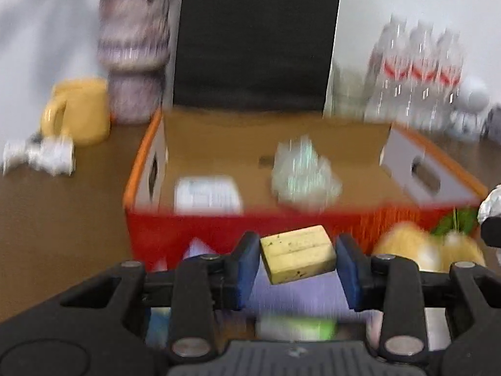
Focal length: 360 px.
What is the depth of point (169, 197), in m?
0.390
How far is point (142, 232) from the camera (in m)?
0.249
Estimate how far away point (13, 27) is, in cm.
57.1
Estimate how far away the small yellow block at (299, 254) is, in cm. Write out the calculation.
Actual size ≈ 2.7 cm
Edge pixels: (263, 262), (333, 247)
Apparent size = sqrt((333 - 263)^2 + (262 - 247)^2) = 72 px
Depth = focal length * actual size / apparent size = 360 * 2.7 / 72 = 13.5 cm
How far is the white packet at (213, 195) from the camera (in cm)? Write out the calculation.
Actual size ≈ 6.2 cm
Edge pixels: (174, 195), (239, 195)
Apparent size = 239 - 174 = 65 px
Depth = focal length * actual size / apparent size = 360 * 6.2 / 65 = 34.3 cm
